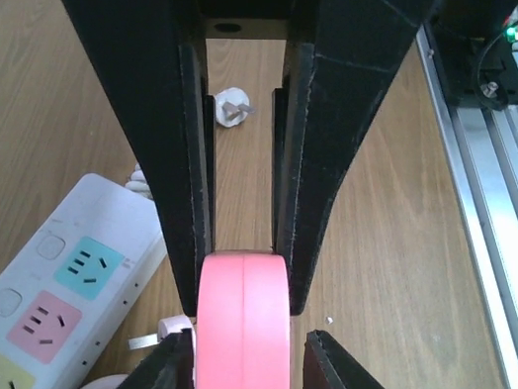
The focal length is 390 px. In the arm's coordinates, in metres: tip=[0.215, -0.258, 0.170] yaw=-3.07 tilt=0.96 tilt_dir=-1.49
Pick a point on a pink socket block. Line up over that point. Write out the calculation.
Pink socket block: pixel (46, 324)
Going straight down, the gripper lands at: (247, 356)
Gap right in the image ~ -0.123 m
Gap up in the image ~ 0.042 m
Image right, in the arm's axes = (cos(yaw), sin(yaw)) = (cos(-3.07), sin(-3.07)) = (-0.997, -0.072)
Image up, in the arm's axes = (-sin(yaw), cos(yaw)) = (0.072, -0.997)
Move = gap right * image right + gap up * image up = -0.123 * (-0.997, -0.072) + 0.042 * (0.072, -0.997) = (0.126, -0.033) m
Target = tip + move = (0.215, -0.258) + (0.126, -0.033) = (0.341, -0.291) m
Length of the move = sqrt(0.126**2 + (-0.033)**2) = 0.130 m
Lined up already (within 0.02 m)? 0.130 >= 0.02, so no
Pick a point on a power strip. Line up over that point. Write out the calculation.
Power strip: pixel (30, 340)
Going straight down, the gripper lands at: (247, 356)
Gap right in the image ~ -0.131 m
Gap up in the image ~ 0.031 m
Image right, in the arm's axes = (cos(yaw), sin(yaw)) = (cos(-3.07), sin(-3.07)) = (-0.997, -0.072)
Image up, in the arm's axes = (-sin(yaw), cos(yaw)) = (0.072, -0.997)
Move = gap right * image right + gap up * image up = -0.131 * (-0.997, -0.072) + 0.031 * (0.072, -0.997) = (0.133, -0.021) m
Target = tip + move = (0.215, -0.258) + (0.133, -0.021) = (0.348, -0.279) m
Length of the move = sqrt(0.133**2 + (-0.021)**2) = 0.135 m
Lined up already (within 0.02 m)? 0.135 >= 0.02, so no
